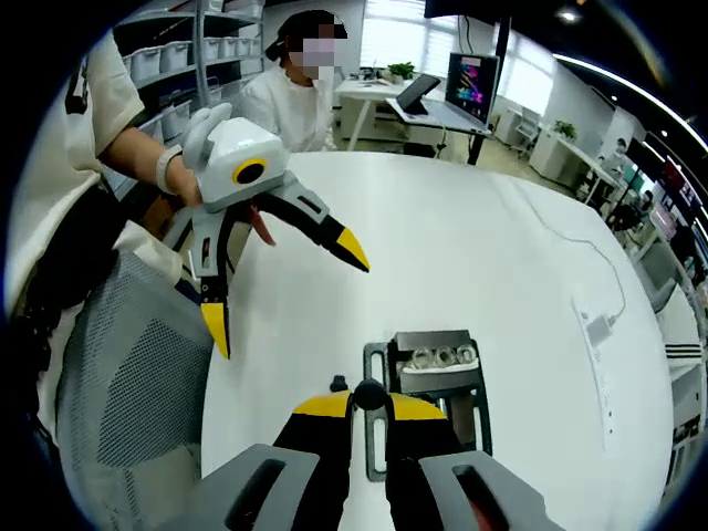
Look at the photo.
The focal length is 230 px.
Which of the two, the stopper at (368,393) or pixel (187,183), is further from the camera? Pixel (187,183).
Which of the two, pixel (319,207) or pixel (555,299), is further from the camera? Pixel (555,299).
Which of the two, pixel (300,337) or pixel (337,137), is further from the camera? Pixel (337,137).
